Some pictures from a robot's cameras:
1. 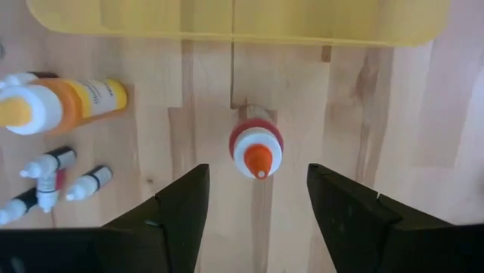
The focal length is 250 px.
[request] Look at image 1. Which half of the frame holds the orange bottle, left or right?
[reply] Left
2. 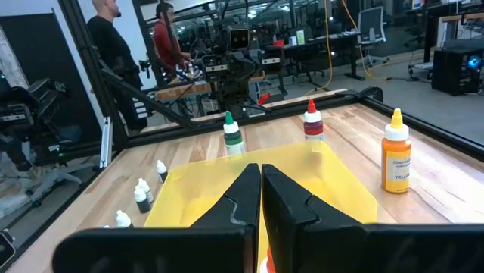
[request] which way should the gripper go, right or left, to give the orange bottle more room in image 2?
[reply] Left
